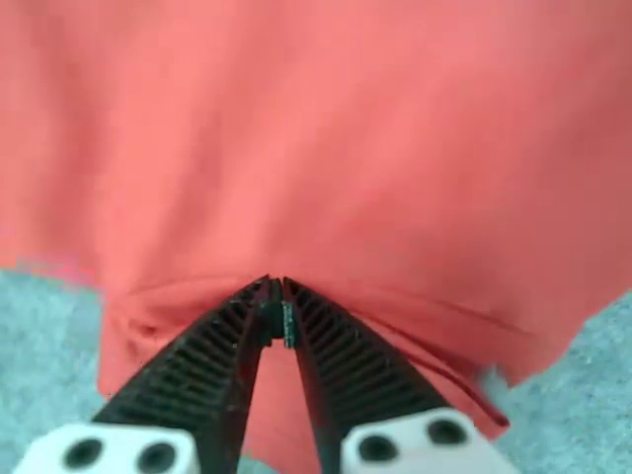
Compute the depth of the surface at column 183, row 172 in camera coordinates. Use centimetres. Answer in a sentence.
The camera sees the surface at column 183, row 172 at a depth of 12.7 centimetres.
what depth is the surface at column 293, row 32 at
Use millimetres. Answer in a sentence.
The estimated depth of the surface at column 293, row 32 from the camera is 118 millimetres.
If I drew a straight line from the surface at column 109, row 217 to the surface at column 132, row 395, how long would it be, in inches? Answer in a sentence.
A string stretched from the surface at column 109, row 217 to the surface at column 132, row 395 would measure 2.5 inches.
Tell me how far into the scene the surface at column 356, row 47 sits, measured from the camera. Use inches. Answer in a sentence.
The surface at column 356, row 47 lies at roughly 4.8 inches from the camera.
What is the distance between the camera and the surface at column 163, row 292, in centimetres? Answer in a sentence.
From the lens, the surface at column 163, row 292 is about 13.8 centimetres away.
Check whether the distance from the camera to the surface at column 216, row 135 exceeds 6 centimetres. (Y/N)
Y.
